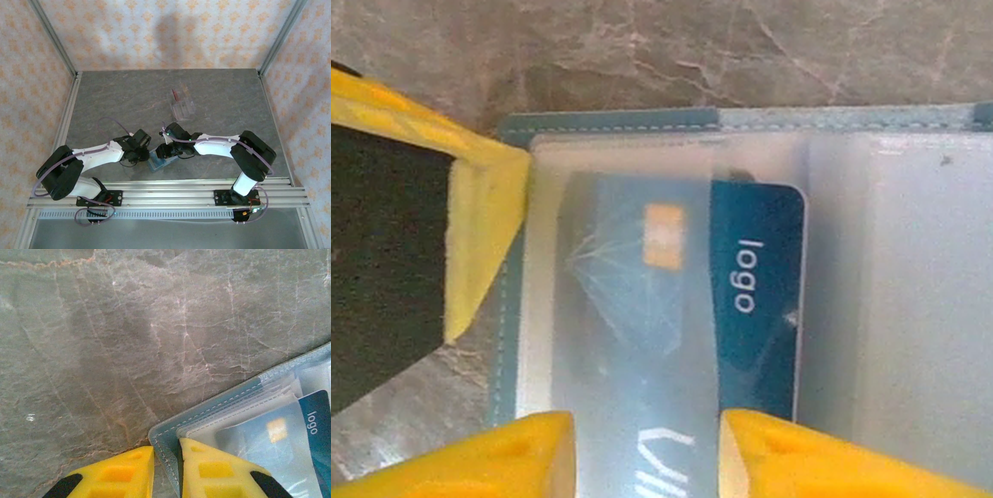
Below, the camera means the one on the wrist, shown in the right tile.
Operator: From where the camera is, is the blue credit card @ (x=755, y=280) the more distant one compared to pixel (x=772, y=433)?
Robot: yep
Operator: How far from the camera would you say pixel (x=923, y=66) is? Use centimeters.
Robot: 10.3 cm
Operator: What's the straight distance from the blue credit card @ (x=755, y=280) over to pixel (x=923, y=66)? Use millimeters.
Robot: 42 mm
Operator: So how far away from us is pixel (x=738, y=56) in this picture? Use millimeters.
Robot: 119 mm
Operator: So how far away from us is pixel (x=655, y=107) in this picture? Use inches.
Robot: 5.1 in
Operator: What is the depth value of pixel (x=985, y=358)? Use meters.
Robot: 0.101 m
